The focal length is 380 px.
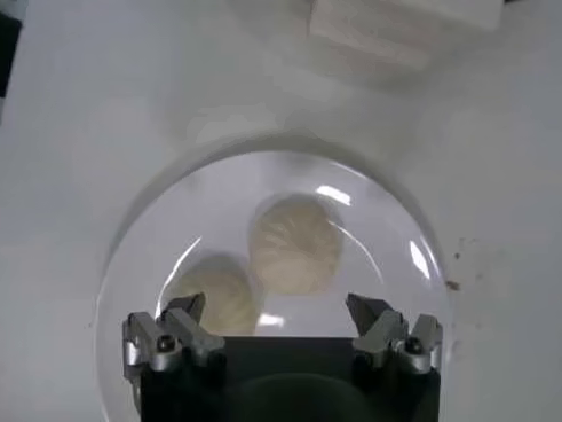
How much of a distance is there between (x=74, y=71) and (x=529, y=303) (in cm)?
46.9

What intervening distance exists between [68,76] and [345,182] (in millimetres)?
256

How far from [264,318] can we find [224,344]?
18.4 cm

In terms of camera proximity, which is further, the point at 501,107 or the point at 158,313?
the point at 501,107

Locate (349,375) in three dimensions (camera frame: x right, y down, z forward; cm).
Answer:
(2.6, 6.2, 14.3)

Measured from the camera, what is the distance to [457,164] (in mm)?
364

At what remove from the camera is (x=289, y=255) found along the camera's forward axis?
1.084ft

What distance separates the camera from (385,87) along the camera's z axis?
35.6cm

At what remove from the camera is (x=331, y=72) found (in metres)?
0.348

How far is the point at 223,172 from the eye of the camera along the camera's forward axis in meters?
0.303

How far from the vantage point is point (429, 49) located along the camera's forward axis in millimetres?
303

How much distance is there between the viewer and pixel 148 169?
319 mm

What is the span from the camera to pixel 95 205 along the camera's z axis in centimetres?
31.1

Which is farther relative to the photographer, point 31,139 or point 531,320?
point 531,320

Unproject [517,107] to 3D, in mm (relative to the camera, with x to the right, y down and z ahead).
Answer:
(230, -101, 377)

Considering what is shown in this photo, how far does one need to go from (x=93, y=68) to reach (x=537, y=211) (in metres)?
0.434

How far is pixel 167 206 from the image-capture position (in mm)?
301

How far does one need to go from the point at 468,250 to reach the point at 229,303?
0.749 ft

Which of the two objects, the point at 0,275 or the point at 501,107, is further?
the point at 501,107

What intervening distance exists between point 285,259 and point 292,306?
42mm

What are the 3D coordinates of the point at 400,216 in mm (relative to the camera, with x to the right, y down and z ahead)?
(100, 4, 323)
